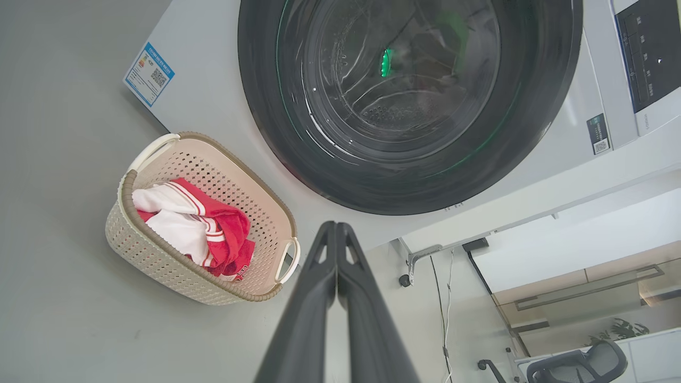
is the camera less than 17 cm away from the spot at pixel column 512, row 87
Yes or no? No
